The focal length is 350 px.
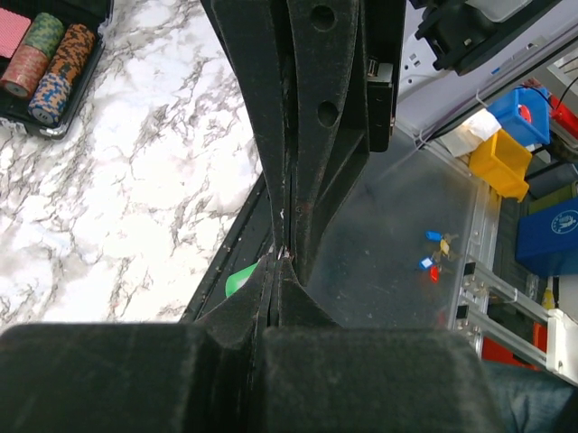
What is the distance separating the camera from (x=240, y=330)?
7.4 cm

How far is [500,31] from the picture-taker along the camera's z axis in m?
0.387

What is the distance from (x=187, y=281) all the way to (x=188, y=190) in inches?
6.13

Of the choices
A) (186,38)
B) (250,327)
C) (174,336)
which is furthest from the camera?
(186,38)

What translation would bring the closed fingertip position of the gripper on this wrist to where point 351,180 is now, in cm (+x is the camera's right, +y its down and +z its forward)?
(3.8, -4.0, 3.8)

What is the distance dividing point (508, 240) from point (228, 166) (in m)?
2.243

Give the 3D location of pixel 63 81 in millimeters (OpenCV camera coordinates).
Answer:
(-342, -209, 525)

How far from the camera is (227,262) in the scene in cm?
60.0

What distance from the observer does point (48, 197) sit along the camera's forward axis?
1.681 ft

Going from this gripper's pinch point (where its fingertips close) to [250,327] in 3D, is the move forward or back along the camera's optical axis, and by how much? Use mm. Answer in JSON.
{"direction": "back", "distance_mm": 73}

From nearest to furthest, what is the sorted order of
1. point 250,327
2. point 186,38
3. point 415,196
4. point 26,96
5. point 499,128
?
1. point 250,327
2. point 26,96
3. point 186,38
4. point 415,196
5. point 499,128

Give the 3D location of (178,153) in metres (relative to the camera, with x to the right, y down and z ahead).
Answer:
(-0.198, -0.118, 0.618)

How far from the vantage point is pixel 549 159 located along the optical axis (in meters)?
1.747

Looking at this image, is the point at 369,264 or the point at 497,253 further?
the point at 497,253

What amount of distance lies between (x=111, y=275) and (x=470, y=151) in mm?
873

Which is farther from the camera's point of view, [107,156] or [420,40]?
[107,156]

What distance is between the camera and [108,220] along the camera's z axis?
0.539 meters

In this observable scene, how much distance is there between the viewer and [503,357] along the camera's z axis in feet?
2.926

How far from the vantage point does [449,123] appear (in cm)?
81.5

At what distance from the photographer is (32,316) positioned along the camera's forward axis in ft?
1.523

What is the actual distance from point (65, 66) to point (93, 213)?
0.748 ft

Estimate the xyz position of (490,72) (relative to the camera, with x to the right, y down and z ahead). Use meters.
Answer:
(0.403, -0.300, 0.706)

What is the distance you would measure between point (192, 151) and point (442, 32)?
428 mm

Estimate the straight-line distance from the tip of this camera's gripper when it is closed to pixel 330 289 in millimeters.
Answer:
537

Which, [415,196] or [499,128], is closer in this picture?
[415,196]

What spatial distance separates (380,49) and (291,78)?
0.148ft

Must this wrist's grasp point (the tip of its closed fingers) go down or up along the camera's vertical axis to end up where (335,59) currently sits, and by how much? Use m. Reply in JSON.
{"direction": "up", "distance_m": 0.074}
